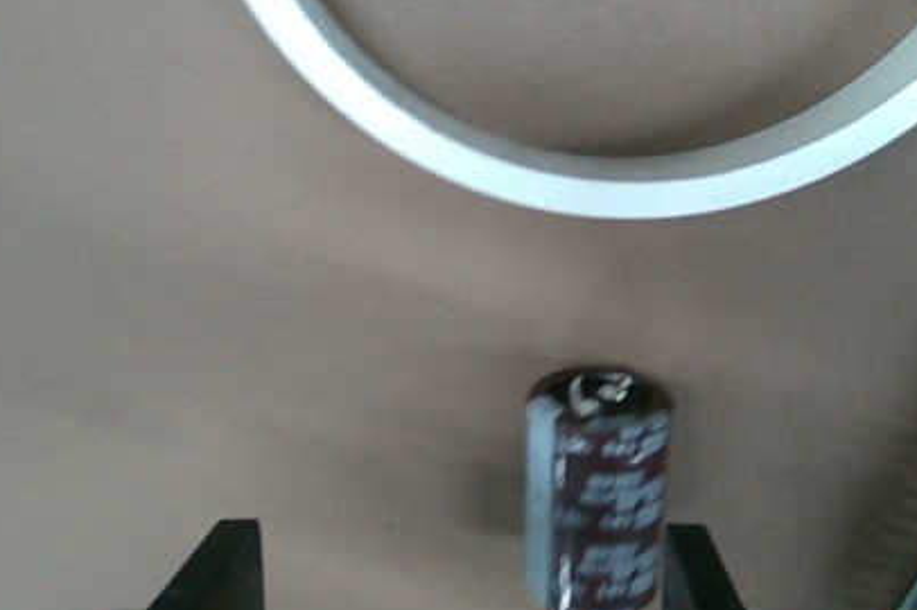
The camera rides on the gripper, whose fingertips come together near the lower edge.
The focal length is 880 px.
- So is the small capacitor at (599, 491) left of the fingers, or right of them?
- right
- To aim the TCP right at the small capacitor at (599, 491), is that up or down in the image?
- up
- How far does the small capacitor at (599, 491) lie from the point of view of this shot?
- 17.5cm
